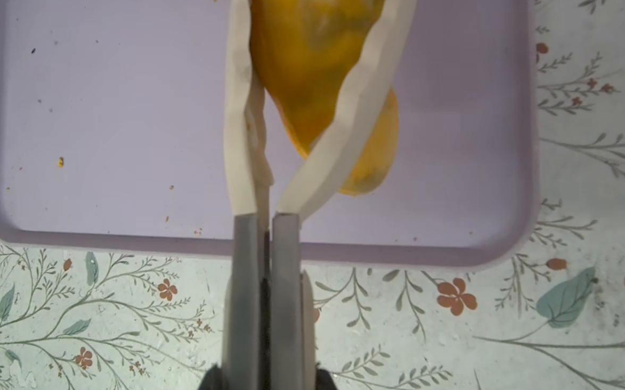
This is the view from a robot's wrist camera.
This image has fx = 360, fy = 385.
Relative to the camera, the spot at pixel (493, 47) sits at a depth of 201 millimetres.
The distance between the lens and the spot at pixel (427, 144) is 207 millimetres.
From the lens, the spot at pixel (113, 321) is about 246 millimetres away.
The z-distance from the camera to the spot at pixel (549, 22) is 200 millimetres.
